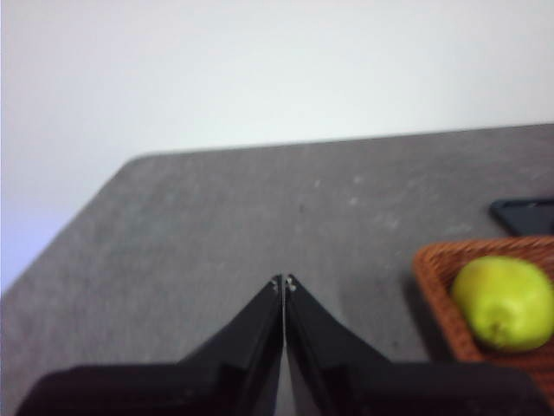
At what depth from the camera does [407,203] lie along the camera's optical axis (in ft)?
1.818

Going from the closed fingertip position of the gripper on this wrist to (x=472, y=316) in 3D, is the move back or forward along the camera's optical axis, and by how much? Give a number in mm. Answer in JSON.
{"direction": "forward", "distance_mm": 157}

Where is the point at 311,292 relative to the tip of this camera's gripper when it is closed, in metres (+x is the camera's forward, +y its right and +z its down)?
(0.277, 0.029, 0.061)

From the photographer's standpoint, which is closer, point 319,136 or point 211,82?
point 211,82

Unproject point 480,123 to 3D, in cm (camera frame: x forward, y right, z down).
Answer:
(78.6, 39.2, -16.9)

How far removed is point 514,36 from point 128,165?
75.4cm

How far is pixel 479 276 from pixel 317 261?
0.191m

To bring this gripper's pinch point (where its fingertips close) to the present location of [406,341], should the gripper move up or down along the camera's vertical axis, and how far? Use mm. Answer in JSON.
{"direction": "down", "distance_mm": 90}

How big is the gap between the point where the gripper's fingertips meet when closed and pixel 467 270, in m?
0.233

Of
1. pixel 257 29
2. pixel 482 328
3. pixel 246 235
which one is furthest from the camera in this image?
pixel 257 29

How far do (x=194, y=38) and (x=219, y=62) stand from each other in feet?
0.189

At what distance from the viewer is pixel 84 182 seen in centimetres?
82.5

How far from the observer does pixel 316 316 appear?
99 mm

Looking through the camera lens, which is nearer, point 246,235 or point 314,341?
point 314,341

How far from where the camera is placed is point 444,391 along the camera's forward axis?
0.052m

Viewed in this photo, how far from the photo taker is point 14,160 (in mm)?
796

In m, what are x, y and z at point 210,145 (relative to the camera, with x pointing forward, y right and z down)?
(0.794, -0.147, -0.128)

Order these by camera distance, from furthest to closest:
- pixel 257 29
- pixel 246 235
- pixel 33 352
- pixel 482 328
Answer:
pixel 257 29
pixel 246 235
pixel 33 352
pixel 482 328

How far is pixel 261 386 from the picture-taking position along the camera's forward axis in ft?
0.296

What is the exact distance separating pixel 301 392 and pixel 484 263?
0.262 metres

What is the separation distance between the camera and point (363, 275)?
0.427 m

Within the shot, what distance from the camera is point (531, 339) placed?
0.903 feet

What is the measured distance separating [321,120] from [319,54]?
0.121 meters

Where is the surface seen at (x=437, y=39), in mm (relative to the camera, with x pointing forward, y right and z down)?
(709, 276, -303)

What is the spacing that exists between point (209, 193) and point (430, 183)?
1.131ft

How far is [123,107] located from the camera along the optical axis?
0.752m
